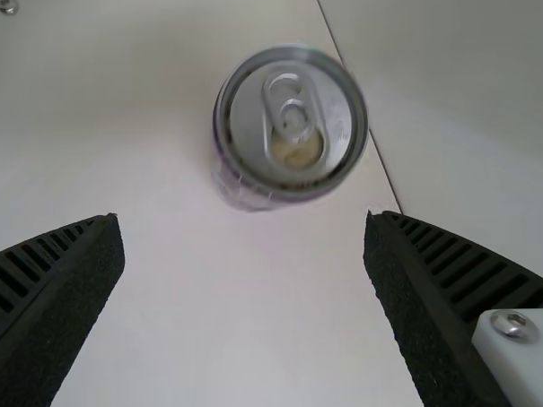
For point (22,303) and point (48,6), which is farther from the camera?
point (48,6)
Report the depth value at point (122,166). [m] Just the number.
0.243
How far is point (434,129) from me, looking through this camera? [m] Just the number.
0.262
camera to point (19,44) distance pls
[m] Just the number.
0.233
Camera-to-point (124,30) range? [m] Just the number.
0.245
Based on this photo, what's the distance between point (124,30) and point (161,393)? [m] Just the number.
0.255
how far away is point (161,393) from the camera in this shot
[m] Just the number.
0.242
